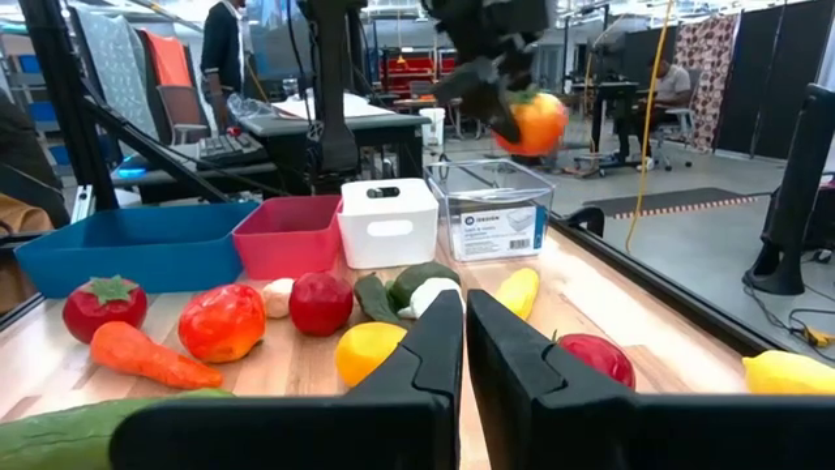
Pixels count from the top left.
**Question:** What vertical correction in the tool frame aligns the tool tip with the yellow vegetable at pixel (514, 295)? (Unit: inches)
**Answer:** You'd move 5.9 in down.

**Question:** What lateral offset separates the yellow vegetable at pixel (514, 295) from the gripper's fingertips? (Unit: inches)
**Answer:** 3.2 in right, approximately.

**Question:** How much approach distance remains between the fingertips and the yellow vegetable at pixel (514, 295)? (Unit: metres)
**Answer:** I'd say 0.287 m.

